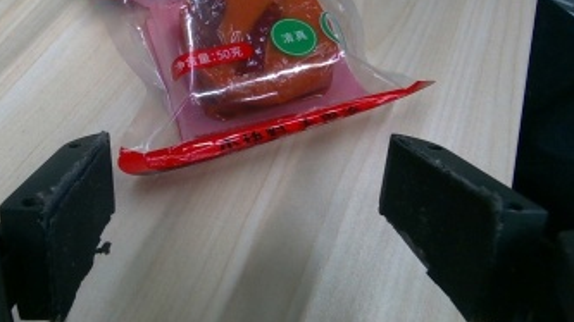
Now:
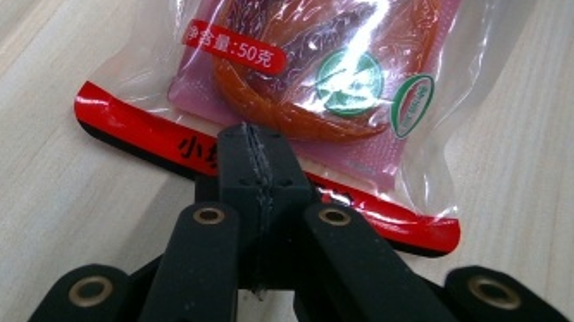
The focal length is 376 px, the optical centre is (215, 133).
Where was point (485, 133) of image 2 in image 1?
hidden
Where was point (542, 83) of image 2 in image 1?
[456, 105]
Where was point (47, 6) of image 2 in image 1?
[41, 44]
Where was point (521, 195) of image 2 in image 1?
hidden
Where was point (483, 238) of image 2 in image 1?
hidden
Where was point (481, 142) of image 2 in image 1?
hidden
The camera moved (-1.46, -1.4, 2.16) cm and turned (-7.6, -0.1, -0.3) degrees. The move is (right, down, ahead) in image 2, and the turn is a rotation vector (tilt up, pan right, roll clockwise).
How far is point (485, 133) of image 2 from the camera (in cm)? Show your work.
In image 1: hidden, so can't triangulate
Estimated depth ≈ 12.7 cm
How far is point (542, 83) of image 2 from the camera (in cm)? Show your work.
In image 1: (456, 105)
Lens distortion: small
Corrected for the turn = (456, 105) rotated by (7.6, 0.1, 0.3) degrees = (462, 55)
Shift in x = 462 − 542 = -80 px
Pixels from centre = 462 − 215 = 247 px
Depth = (focal length × move right − pixels from centre × move ahead) ÷ shift = (376 × (-1.46) − 247 × 2.16) ÷ (-80) = (-548.96 − 533.52) ÷ (-80) = -1082.48 ÷ (-80) = 13.5 cm
